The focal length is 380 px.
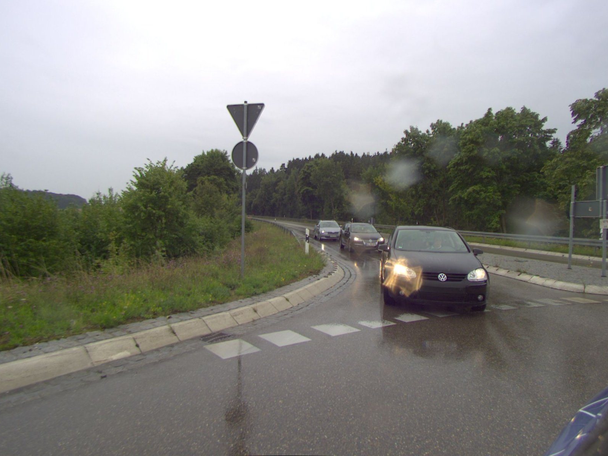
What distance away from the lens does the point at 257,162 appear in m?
7.98

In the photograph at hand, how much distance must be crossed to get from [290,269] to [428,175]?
1633 inches

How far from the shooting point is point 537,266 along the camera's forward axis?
39.1ft

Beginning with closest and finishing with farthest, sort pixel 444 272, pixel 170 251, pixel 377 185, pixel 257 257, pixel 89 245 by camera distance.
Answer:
1. pixel 444 272
2. pixel 257 257
3. pixel 89 245
4. pixel 170 251
5. pixel 377 185

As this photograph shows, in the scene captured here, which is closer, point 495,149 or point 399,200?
point 495,149

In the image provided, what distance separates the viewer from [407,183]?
170 ft

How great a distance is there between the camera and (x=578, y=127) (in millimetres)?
26797

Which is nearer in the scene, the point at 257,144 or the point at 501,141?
the point at 257,144

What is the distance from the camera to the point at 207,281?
24.0ft

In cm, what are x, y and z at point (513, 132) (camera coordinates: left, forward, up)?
(-2147, 3955, 945)

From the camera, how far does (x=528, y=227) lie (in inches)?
1396

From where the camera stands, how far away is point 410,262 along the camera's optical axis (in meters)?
6.68

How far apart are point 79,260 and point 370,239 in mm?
12767

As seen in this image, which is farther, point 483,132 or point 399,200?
point 399,200

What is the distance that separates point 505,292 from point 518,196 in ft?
127

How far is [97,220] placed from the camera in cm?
1693

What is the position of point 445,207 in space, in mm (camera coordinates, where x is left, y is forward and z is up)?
(-15709, 42801, 2195)

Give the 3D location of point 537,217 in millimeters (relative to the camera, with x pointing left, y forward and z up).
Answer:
(-21129, 35102, 958)

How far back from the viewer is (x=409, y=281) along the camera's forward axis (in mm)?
6487

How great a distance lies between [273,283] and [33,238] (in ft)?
24.3

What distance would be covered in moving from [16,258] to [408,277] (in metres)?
10.3

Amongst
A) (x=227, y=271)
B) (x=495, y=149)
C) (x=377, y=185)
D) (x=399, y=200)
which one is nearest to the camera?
(x=227, y=271)

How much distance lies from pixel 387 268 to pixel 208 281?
3176 mm
